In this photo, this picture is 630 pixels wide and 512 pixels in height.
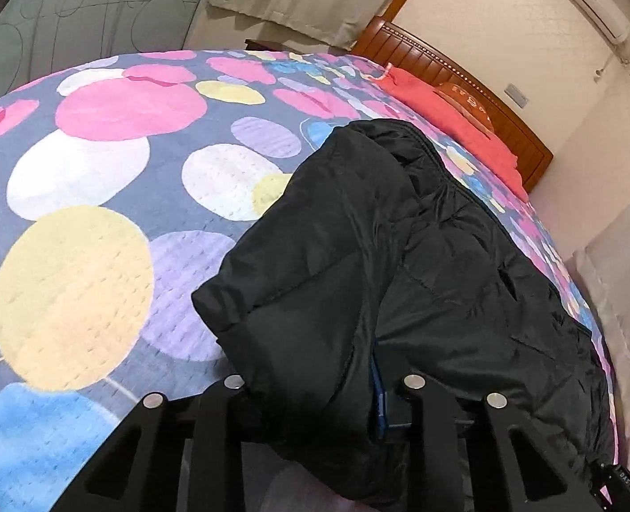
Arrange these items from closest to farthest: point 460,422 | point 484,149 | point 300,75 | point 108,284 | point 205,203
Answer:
point 460,422, point 108,284, point 205,203, point 300,75, point 484,149

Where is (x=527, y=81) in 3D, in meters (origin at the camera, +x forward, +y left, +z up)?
(1.039, -1.276, 1.092)

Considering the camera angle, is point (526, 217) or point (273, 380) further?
point (526, 217)

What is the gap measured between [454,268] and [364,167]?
100 mm

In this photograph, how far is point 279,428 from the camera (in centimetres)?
7.4

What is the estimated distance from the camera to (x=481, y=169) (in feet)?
2.896

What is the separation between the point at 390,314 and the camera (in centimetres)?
14.5

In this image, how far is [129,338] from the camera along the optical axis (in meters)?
0.097

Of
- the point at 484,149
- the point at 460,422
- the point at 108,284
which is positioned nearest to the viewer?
the point at 460,422

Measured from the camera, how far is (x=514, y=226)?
0.562 m

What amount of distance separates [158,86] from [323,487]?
0.387 m

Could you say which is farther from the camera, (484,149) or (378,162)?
(484,149)

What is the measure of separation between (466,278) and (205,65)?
47.9 cm

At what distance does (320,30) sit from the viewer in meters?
1.265

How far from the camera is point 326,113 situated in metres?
0.405

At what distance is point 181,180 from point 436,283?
190mm

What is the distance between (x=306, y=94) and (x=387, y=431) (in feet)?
1.694

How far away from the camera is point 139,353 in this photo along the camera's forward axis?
0.096 m

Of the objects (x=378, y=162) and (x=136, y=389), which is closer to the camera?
(x=136, y=389)

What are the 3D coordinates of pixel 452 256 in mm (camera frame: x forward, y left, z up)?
(195, -106, 0)

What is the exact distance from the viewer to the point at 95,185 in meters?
0.131

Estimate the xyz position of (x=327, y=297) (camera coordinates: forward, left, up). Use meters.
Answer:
(0.099, -0.004, -0.015)

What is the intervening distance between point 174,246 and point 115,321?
0.054 metres
